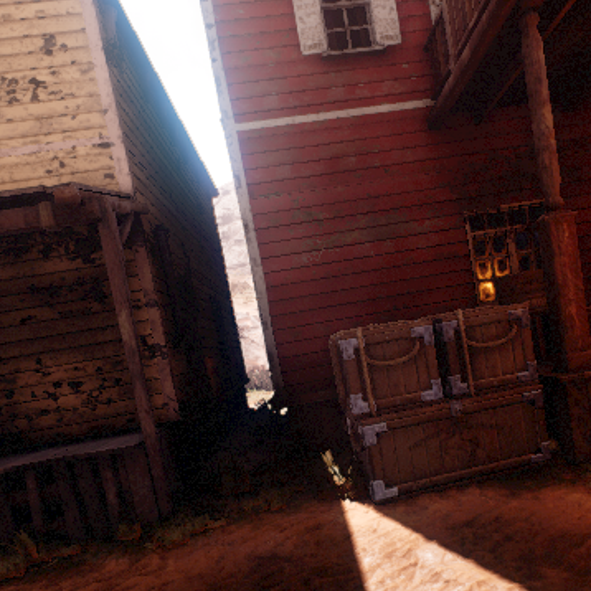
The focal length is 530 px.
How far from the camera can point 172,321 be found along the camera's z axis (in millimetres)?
8839

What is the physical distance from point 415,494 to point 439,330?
1766 millimetres

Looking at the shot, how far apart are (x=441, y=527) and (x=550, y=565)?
1.15 m

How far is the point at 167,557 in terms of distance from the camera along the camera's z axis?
16.1ft

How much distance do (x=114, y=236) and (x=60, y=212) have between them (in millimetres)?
545

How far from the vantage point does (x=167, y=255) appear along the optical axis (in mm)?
8587

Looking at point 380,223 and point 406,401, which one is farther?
point 380,223

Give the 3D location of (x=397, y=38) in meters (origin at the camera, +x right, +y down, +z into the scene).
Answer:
(1.56, -3.69, 8.46)

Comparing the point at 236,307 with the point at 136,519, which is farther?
the point at 236,307

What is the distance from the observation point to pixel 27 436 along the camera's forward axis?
785 centimetres

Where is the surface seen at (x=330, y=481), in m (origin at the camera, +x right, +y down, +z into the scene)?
(0.41, 2.16, 5.82)

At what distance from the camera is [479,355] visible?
5470 mm

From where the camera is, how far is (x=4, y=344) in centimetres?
800

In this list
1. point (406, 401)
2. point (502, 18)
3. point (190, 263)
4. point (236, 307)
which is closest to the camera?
point (406, 401)

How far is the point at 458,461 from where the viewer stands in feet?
17.2

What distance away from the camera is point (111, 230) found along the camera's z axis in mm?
6247

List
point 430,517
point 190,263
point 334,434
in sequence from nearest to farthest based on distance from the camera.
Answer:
1. point 430,517
2. point 334,434
3. point 190,263

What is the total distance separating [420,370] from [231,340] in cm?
1102

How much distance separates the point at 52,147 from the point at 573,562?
816 centimetres

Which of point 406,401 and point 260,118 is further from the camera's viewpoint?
point 260,118

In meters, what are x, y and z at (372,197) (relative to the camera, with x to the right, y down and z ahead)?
(1.20, -1.41, 8.27)

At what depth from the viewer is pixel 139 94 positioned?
33.9ft

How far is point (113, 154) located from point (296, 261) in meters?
2.89
